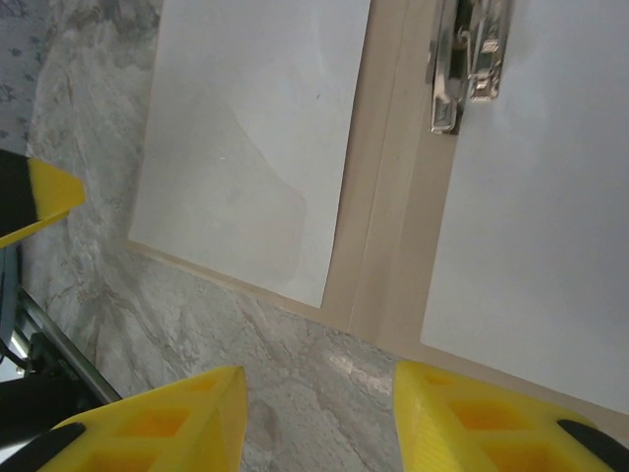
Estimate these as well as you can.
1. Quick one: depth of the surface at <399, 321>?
18.5 cm
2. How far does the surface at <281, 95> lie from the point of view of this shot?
23.8 cm
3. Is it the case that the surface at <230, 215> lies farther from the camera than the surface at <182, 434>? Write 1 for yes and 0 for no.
1
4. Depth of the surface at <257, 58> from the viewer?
25.3 cm
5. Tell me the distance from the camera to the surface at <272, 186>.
23.9 cm
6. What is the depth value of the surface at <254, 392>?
24.2 cm
